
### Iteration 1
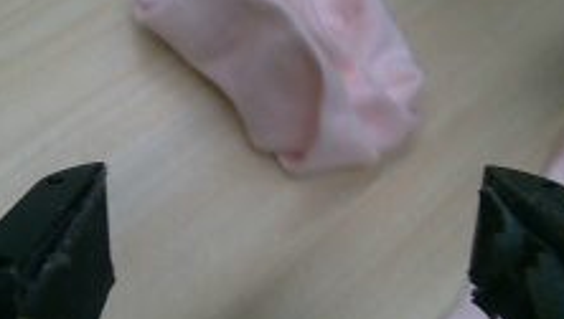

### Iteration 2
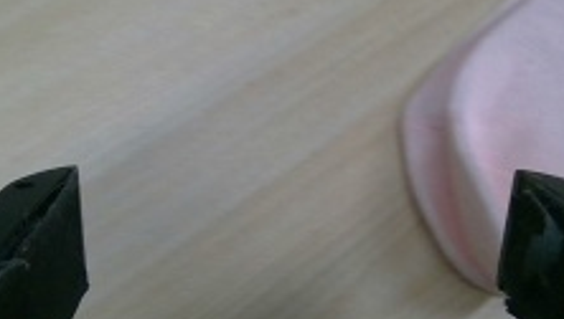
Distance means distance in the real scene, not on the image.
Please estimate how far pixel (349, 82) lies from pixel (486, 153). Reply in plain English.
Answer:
It comes to 4.5 cm.
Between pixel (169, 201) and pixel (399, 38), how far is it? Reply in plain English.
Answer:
approx 8.9 cm
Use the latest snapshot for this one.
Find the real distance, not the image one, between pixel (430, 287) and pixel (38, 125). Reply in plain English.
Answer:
approx 11.5 cm
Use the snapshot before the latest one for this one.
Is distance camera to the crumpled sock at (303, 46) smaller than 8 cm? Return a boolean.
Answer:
false
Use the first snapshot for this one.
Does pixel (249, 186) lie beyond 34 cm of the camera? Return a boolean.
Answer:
false
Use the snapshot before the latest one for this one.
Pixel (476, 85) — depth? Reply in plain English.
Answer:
It's roughly 20.4 cm from the lens.
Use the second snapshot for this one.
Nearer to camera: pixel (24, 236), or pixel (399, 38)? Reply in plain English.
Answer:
That's pixel (24, 236).
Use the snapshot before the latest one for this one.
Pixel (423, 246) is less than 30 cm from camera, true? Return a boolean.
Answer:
true
